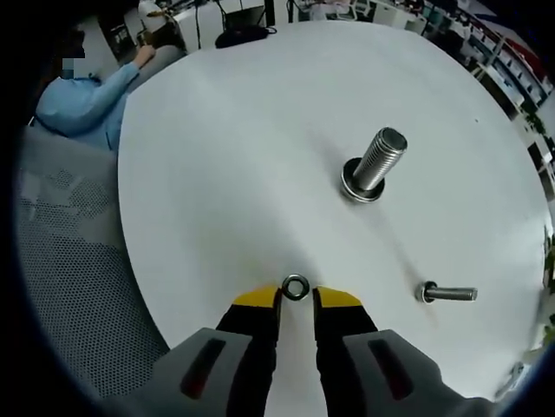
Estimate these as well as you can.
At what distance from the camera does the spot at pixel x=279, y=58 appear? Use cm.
21.9

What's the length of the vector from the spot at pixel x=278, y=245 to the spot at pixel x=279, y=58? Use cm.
27.6

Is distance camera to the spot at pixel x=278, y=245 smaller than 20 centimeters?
yes

